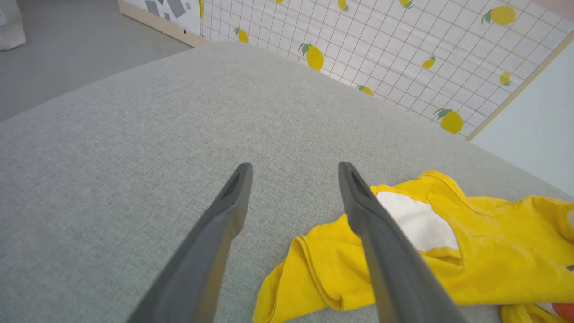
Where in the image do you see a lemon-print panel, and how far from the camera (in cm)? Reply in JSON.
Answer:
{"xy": [403, 54], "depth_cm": 76.7}

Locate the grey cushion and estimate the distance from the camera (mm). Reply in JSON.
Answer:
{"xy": [134, 134], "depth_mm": 210}

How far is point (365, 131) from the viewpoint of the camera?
29.2 cm

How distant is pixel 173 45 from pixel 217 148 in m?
1.159

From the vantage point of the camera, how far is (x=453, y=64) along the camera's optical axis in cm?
72.3

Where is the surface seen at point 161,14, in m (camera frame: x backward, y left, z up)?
(-1.065, 0.622, 0.694)

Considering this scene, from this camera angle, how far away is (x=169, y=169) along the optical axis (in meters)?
0.192

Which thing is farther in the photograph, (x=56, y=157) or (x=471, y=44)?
(x=471, y=44)

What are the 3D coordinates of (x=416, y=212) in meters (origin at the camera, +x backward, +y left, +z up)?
(-0.190, -0.115, -0.052)

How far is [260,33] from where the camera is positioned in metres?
0.929

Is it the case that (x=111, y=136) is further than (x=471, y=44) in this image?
No

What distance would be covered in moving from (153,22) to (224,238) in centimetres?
142.9

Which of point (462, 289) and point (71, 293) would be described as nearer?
point (71, 293)

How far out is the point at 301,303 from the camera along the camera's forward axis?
0.444 ft

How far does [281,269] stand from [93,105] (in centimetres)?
25.9

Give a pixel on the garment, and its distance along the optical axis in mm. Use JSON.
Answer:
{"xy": [484, 255], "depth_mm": 157}

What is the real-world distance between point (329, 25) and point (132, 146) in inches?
32.49

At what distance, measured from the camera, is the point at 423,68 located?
766mm

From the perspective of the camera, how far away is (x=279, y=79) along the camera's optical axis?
34.6cm

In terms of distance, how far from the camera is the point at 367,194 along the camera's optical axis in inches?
3.46
